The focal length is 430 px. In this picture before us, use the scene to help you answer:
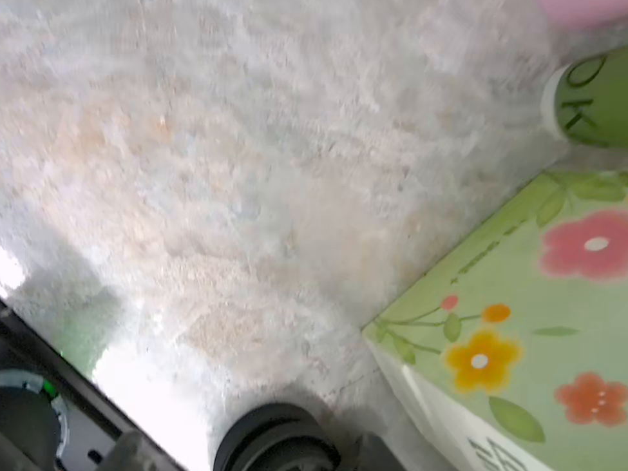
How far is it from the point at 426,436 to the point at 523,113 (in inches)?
10.26

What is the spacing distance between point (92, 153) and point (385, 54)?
8.57 inches

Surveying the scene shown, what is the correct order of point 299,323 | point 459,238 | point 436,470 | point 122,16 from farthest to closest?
1. point 436,470
2. point 459,238
3. point 299,323
4. point 122,16

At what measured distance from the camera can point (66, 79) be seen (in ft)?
0.785

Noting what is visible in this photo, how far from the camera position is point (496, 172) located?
0.381m

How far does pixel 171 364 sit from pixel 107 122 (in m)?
0.159

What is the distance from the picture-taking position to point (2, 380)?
23.7 cm

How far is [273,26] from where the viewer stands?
0.286m

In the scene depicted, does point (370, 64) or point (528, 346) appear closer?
point (528, 346)

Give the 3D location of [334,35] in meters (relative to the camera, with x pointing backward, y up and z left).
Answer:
(-0.305, 0.133, -0.013)

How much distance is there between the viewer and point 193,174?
28.1 cm

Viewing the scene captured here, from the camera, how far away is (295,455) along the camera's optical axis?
0.304 m

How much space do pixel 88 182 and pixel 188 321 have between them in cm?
11.1

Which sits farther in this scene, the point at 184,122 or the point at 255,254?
the point at 255,254

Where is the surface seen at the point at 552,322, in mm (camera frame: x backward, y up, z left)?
(-270, -44, -131)

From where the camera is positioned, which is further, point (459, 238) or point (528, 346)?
point (459, 238)

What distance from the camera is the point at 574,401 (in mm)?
234

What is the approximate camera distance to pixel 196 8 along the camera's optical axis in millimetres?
263

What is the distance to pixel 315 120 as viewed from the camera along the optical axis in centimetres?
31.0

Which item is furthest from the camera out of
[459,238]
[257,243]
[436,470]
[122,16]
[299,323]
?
[436,470]

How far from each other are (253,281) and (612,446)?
0.203 meters

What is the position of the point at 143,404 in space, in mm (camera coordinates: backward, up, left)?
(-292, -109, 118)

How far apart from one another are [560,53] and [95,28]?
1.210 ft
